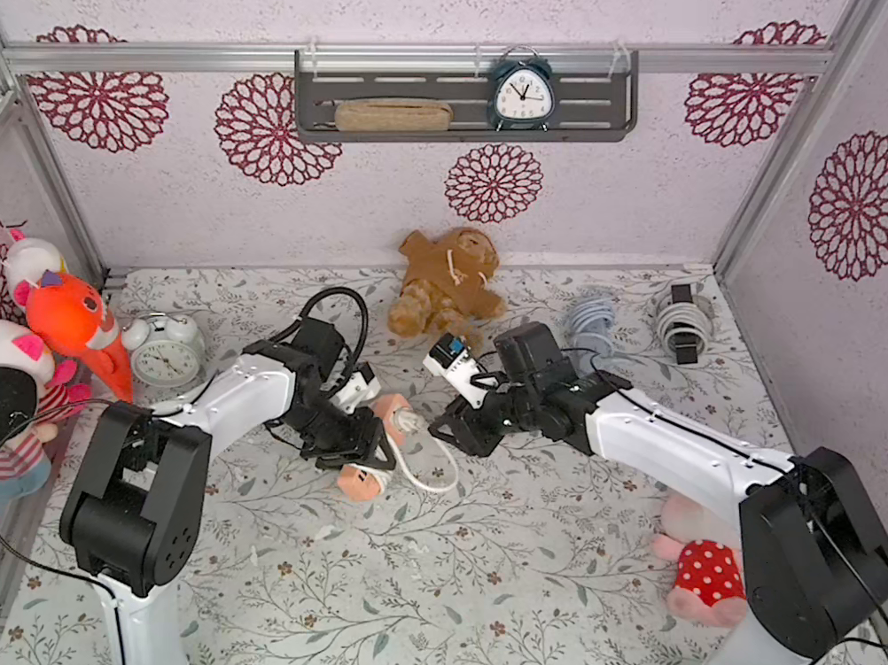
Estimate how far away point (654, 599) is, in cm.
86.2
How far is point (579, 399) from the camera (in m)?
0.655
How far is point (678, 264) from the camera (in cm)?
127.4
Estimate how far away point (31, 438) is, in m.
0.838
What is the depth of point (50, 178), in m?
1.081
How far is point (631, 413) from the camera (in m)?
0.610
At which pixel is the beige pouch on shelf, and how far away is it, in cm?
(351, 115), 90.2 cm
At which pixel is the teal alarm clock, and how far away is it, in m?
(521, 95), 0.915 m
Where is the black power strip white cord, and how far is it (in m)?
(684, 325), 1.063 m
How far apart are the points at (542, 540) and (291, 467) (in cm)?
37.5
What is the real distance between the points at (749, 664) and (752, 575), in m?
0.146
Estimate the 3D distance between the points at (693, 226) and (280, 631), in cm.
98.2
